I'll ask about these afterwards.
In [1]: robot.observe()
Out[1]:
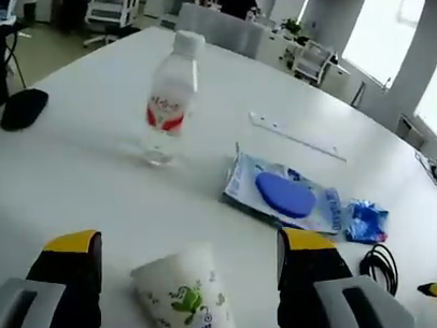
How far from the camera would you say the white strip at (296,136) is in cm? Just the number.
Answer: 52.2
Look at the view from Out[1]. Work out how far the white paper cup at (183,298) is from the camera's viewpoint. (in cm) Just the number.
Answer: 14.5
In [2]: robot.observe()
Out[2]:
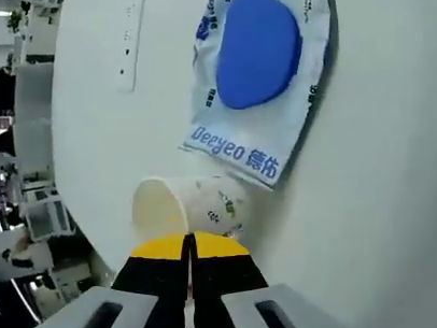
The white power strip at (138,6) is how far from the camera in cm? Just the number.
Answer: 26.5
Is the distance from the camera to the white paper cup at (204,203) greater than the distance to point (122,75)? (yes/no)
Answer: no
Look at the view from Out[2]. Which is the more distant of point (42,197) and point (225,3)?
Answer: point (42,197)
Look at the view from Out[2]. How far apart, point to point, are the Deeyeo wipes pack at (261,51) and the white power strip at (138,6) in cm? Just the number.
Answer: 23.2
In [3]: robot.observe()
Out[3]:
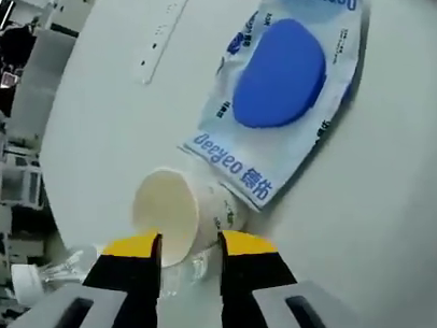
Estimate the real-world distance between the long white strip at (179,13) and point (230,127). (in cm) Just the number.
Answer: 21.8
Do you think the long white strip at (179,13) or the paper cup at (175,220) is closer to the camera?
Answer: paper cup
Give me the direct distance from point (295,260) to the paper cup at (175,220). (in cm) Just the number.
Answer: 10.7
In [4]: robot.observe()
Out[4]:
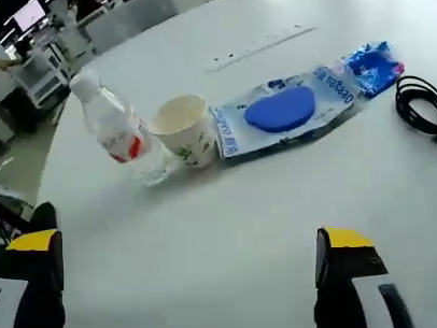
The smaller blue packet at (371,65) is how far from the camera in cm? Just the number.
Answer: 29.8
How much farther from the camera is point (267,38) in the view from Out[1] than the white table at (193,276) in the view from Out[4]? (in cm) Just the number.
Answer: 253.3
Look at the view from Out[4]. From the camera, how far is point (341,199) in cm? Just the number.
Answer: 22.2
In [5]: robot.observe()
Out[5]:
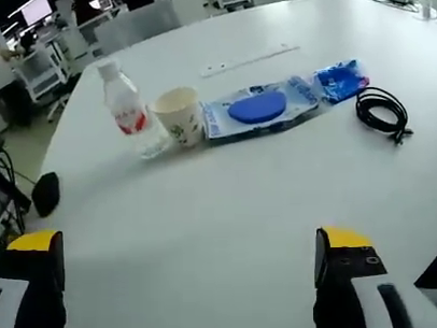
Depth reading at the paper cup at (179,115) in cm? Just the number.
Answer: 32.1
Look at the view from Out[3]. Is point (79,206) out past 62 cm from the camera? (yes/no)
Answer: no
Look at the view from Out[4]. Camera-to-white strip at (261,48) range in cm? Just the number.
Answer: 44.4
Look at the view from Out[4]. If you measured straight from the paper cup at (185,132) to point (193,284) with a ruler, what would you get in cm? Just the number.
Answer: 16.7
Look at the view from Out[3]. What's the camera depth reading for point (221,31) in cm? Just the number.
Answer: 23.7
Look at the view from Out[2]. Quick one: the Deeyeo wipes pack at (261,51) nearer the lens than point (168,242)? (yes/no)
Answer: no
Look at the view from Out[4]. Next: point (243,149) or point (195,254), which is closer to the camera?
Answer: point (195,254)
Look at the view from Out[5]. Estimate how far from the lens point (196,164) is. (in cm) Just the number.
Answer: 34.9
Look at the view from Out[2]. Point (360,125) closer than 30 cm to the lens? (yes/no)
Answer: yes
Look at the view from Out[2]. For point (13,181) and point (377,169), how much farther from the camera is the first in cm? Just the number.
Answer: 214.8
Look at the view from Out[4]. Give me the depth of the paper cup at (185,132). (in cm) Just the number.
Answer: 24.5
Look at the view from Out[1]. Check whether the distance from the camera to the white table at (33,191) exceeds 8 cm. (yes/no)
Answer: yes
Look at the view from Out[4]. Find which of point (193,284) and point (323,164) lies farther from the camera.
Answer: point (323,164)
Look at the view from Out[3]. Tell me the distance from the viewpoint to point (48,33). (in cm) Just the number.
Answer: 61.1
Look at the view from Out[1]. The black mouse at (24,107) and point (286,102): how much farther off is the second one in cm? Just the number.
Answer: 42.9
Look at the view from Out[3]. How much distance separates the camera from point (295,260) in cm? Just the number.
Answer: 17.1
